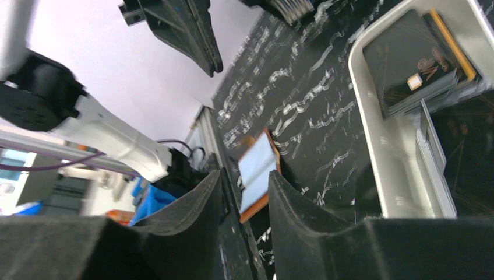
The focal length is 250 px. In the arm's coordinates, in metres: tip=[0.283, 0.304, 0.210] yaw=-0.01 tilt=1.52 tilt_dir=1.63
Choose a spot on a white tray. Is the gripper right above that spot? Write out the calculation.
White tray: at (405, 189)
Going straight down, the gripper lands at: (404, 228)
Error right in the image ≈ 0.024 m
Error up in the image ≈ 0.025 m
Image right, in the arm's axes = (cos(yaw), sin(yaw)) = (cos(-0.01), sin(-0.01)) = (1.000, -0.010)
Image up, in the arm's axes = (-sin(yaw), cos(yaw)) = (0.010, 1.000)
Move = error right × image right + error up × image up = 0.024 × (1.000, -0.010) + 0.025 × (0.010, 1.000) = (0.024, 0.025) m
Goal = tip + move = (0.283, 0.304) + (0.024, 0.025) = (0.307, 0.329) m
Distance to move = √(0.024² + 0.025²) = 0.035 m
Lined up (within 0.02 m)? 0.035 ≥ 0.02, so no
